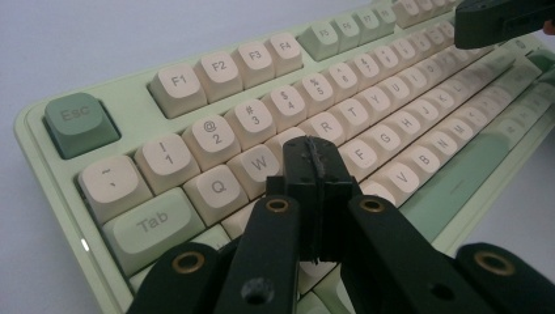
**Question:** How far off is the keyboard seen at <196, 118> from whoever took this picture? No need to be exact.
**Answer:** The keyboard seen at <196, 118> sits about 12 cm away.

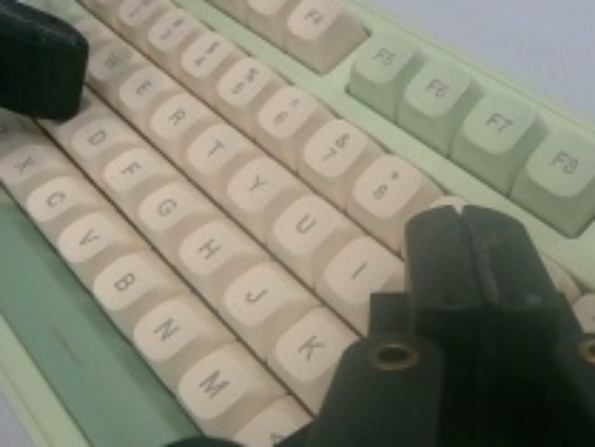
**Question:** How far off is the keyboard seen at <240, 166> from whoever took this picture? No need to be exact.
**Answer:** The keyboard seen at <240, 166> sits about 16 cm away.

